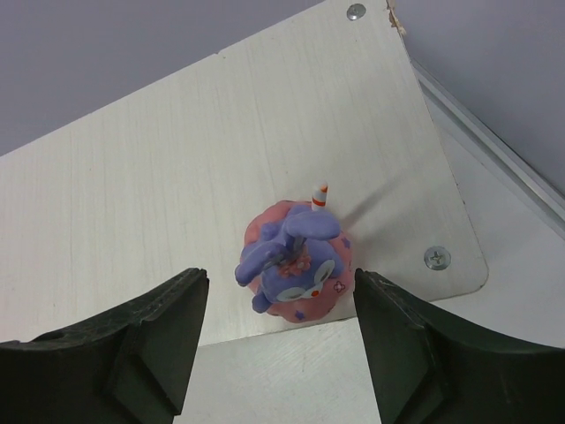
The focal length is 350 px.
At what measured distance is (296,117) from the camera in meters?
0.21

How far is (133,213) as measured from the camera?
24.3 centimetres

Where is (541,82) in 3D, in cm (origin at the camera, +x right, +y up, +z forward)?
(29.0, 14.3, 38.2)

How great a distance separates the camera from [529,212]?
1.510ft

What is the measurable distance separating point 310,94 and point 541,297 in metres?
0.42

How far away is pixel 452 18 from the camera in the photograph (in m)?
0.44

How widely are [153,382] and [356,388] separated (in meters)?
0.47

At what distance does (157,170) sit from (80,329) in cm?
18.4

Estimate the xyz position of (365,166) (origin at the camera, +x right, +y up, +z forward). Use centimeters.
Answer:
(4.6, 2.4, 19.0)

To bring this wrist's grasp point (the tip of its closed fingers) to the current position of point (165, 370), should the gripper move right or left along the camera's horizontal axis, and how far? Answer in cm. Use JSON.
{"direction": "left", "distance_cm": 3.1}

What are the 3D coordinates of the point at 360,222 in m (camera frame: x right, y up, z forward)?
(0.042, -0.006, 0.185)

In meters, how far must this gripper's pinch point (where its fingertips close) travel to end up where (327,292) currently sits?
0.03

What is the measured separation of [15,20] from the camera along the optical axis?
36.0 centimetres

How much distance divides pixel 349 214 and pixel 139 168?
0.16 m

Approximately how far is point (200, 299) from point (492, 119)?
528 millimetres

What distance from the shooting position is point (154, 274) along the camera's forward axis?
0.739 feet

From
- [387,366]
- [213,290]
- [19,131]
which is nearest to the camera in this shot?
[387,366]

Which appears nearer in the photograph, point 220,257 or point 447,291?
point 447,291

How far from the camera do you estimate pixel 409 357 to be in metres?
0.09

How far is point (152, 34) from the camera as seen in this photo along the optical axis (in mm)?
446

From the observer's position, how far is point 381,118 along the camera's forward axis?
19.3 centimetres

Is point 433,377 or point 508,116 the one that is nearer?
point 433,377

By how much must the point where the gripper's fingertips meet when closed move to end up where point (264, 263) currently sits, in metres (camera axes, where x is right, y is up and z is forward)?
(-0.004, -0.003, -0.005)

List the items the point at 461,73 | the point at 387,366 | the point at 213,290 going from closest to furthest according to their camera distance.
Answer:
the point at 387,366
the point at 213,290
the point at 461,73

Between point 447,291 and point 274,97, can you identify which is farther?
point 274,97

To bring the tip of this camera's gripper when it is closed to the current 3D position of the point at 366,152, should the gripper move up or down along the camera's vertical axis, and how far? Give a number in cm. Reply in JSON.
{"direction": "up", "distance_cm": 5.1}

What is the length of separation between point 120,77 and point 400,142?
427 millimetres
